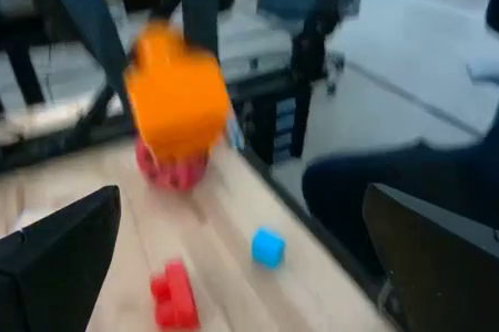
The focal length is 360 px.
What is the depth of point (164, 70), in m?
0.125
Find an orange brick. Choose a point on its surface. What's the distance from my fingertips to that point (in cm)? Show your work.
Where the fingertips would meet: pixel (244, 198), depth ≈ 11.0 cm
Orange brick: pixel (175, 99), depth ≈ 11.5 cm
Ahead = object depth - fingertip depth = 11.5 - 11.0 = 0.5 cm
Right of the fingertips ≈ -2.2 cm
Down from the fingertips ≈ -3.1 cm
Total distance = √(ahead² + right² + down²) = √(0.5² + (-2.2)² + (-3.1)²) = 3.8 cm
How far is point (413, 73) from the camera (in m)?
2.487
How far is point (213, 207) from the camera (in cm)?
47.1
